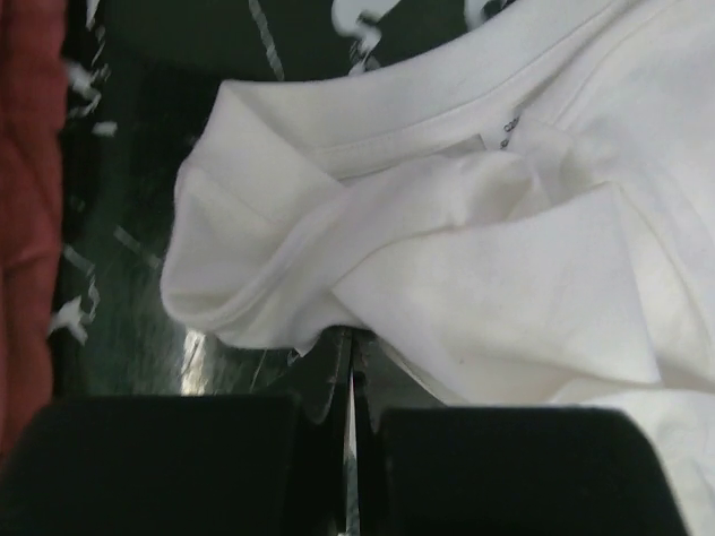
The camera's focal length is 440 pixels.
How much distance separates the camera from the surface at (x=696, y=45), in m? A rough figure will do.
0.13 m
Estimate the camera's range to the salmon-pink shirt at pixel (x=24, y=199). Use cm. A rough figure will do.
12 cm
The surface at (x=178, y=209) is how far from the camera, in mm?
128 mm
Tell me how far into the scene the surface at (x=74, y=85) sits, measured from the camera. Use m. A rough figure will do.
0.13 m
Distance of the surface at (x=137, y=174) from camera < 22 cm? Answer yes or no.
yes
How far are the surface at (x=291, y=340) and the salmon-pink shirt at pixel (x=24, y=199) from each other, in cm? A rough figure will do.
9 cm
